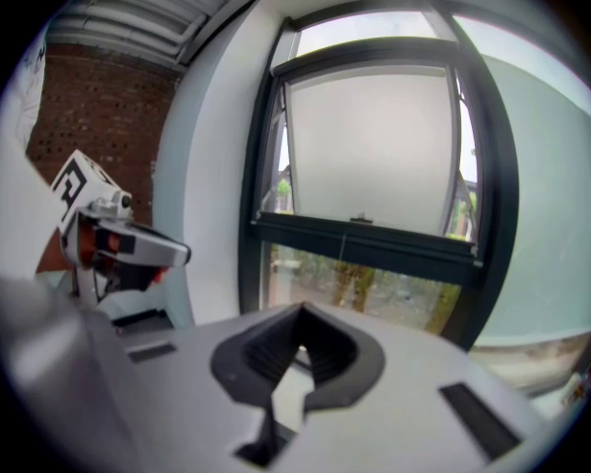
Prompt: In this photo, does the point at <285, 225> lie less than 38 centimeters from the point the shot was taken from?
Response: no

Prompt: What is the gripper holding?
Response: nothing

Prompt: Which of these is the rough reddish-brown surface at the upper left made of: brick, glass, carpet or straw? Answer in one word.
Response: brick

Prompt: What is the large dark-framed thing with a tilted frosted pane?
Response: a window

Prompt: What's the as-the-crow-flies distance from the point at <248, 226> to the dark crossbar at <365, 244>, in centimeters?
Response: 49.2

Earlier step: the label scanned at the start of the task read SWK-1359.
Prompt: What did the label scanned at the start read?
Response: SWK-1359

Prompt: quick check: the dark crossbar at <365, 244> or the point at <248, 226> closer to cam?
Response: dark crossbar at <365, 244>

